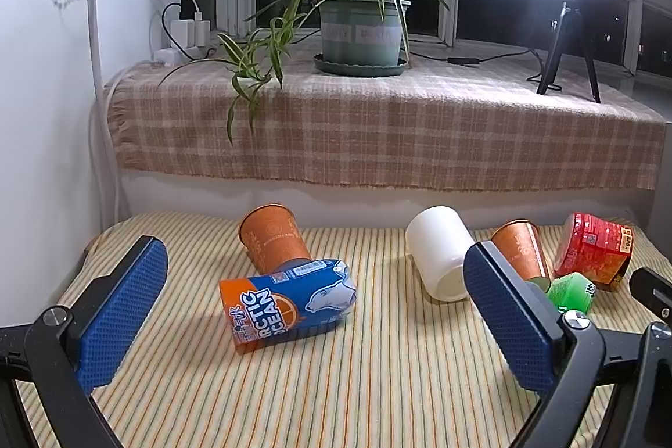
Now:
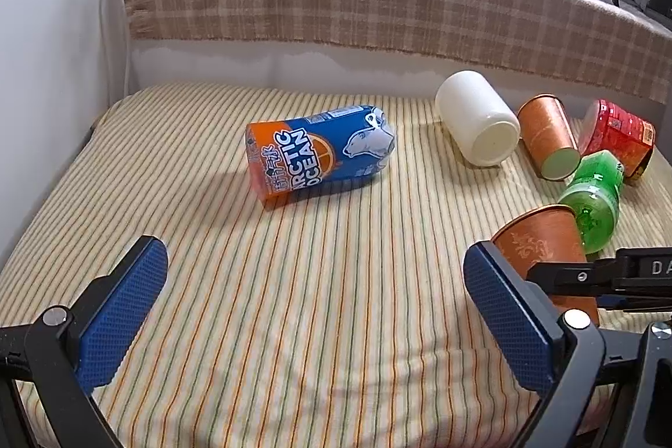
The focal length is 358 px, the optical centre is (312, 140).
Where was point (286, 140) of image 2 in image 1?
[251, 301]
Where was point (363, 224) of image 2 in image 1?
[324, 367]
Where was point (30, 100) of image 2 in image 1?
[27, 230]
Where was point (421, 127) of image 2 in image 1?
[392, 262]
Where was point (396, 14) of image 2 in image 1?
[368, 151]
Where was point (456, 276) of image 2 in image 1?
[406, 415]
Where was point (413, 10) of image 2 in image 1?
[384, 146]
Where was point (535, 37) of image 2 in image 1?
[511, 156]
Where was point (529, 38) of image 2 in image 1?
[505, 157]
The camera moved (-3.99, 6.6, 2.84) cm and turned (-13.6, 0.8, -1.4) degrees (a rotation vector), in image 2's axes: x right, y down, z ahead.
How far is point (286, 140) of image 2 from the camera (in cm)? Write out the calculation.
Match in image 1: (251, 301)
Lens distortion: too large to triangulate
Estimated depth: about 27.8 cm
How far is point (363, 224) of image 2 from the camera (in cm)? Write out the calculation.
Match in image 1: (324, 367)
Lens distortion: too large to triangulate
Estimated depth: about 28.5 cm
